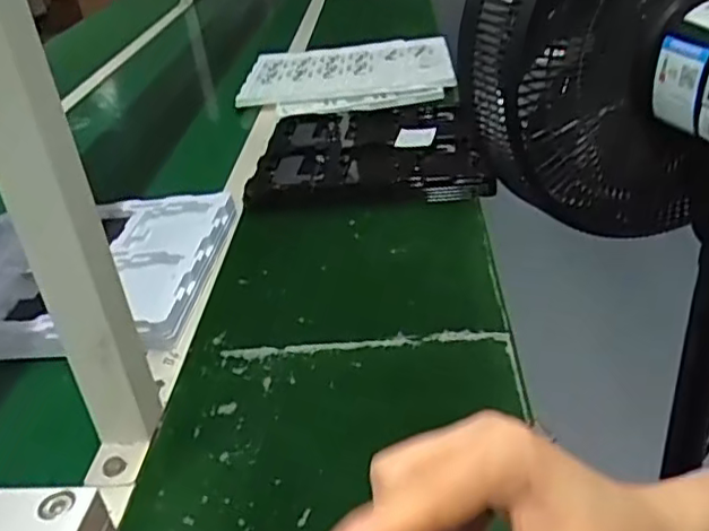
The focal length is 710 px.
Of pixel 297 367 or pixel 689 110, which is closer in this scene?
pixel 689 110

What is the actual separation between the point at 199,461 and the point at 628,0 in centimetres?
53.0

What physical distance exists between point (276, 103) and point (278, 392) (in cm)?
71.4

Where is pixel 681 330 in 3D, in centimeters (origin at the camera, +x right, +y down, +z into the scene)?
(45.7, 9.1, 98.9)

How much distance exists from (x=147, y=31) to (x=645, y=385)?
7.471 ft

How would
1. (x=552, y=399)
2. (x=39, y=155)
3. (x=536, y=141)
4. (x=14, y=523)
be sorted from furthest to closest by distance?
(x=552, y=399)
(x=536, y=141)
(x=39, y=155)
(x=14, y=523)

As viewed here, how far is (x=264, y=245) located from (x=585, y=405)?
1.890ft

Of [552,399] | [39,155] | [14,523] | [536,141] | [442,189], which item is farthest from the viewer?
[552,399]

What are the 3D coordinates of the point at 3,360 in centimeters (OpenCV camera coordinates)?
(-33.1, 9.0, 66.9)

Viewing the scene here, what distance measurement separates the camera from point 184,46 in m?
2.446

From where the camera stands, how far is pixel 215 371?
0.630m

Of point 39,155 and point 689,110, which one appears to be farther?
point 689,110

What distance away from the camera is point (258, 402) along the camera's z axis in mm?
585

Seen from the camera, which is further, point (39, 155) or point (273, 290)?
point (273, 290)

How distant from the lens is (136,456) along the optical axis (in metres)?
0.546

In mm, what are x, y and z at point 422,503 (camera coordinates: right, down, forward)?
(23, 79, 236)

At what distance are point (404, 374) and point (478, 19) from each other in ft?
0.974

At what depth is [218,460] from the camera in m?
0.538

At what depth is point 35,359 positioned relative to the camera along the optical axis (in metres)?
0.668

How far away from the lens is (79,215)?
1.535ft

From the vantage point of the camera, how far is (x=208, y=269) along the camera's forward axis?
77.6 centimetres

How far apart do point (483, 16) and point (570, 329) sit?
0.571 metres

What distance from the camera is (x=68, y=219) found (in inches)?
17.96
